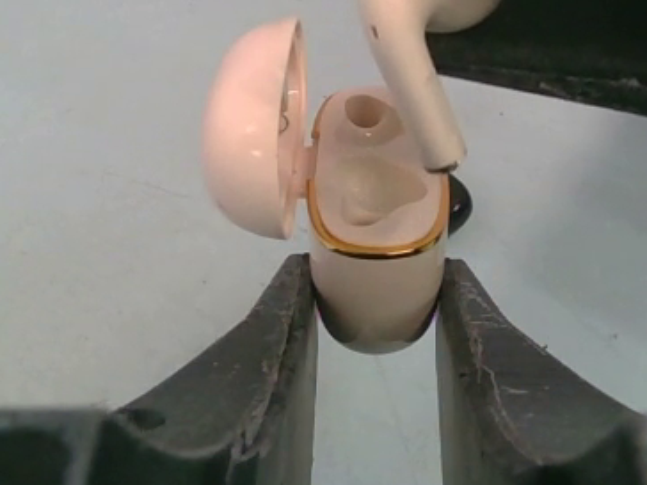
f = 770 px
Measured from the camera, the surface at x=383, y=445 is 31.7 cm away.
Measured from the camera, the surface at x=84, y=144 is 46.3 cm away.
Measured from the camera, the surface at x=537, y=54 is 9.1 cm away.
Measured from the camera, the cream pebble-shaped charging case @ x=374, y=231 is 11.6 cm away.
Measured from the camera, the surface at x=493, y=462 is 7.2 cm away.
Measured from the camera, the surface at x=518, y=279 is 36.6 cm away.
